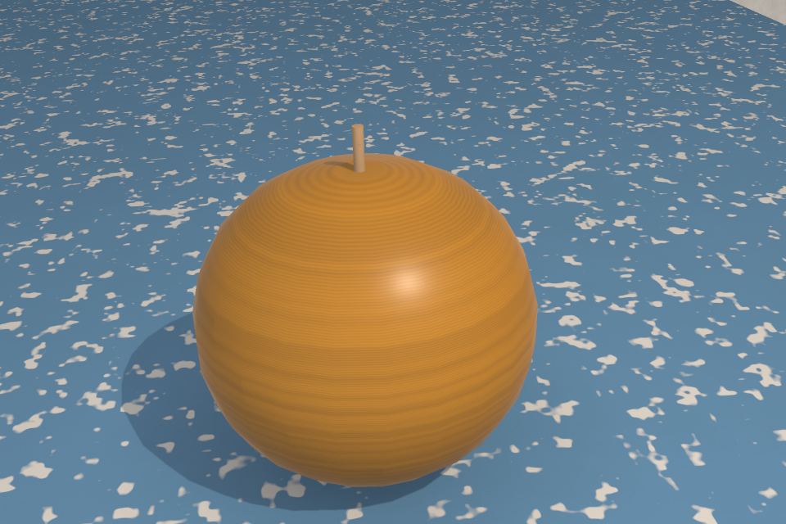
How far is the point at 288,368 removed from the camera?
0.179m

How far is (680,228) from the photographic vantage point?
34.0 cm

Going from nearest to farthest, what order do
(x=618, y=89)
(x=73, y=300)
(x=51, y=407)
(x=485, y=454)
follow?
(x=485, y=454) < (x=51, y=407) < (x=73, y=300) < (x=618, y=89)

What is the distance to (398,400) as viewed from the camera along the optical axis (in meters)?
0.179

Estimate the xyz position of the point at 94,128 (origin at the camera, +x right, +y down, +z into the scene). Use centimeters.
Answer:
(-15.2, -6.8, 46.1)

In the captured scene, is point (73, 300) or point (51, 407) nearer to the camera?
point (51, 407)

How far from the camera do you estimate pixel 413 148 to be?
424 millimetres

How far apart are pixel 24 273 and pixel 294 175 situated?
0.533 feet

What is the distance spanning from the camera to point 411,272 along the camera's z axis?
0.179 meters

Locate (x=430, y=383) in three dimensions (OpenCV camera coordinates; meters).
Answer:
(0.007, 0.024, 0.180)

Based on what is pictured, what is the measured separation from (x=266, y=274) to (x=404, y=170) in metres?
0.040

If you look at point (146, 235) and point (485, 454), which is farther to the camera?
point (146, 235)

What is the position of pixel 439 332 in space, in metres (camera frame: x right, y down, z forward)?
(0.009, 0.014, 0.179)

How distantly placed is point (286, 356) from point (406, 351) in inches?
0.94

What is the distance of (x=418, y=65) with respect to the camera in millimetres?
554

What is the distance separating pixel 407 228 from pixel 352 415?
39 mm

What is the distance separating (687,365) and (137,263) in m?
0.190

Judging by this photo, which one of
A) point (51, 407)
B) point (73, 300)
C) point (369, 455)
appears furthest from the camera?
point (73, 300)

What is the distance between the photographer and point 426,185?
0.195 metres

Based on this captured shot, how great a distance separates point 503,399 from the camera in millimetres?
196

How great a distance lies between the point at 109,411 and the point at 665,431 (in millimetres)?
148

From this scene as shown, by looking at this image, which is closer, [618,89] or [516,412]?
[516,412]

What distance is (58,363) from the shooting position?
0.268 m
